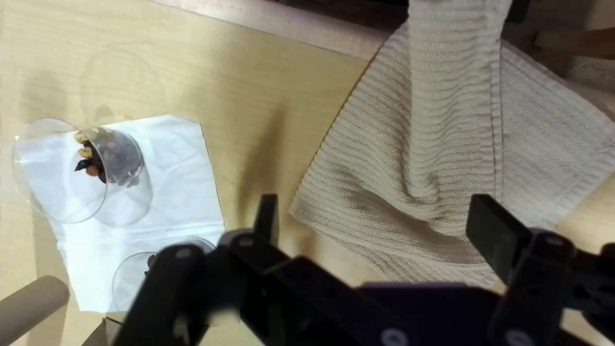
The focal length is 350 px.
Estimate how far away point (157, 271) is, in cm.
10.0
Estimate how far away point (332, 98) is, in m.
0.303
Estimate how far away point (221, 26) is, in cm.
30.7
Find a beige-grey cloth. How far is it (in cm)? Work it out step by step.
Position in the image: (462, 124)
Endpoints: (359, 81), (565, 214)
Size in pixels = √((565 − 359)² + (214 − 81)²) = 245 px
True size ≈ 19.6 cm
Depth = focal length × true size ÷ size in pixels = 350 × 19.6 ÷ 245 = 28.0 cm
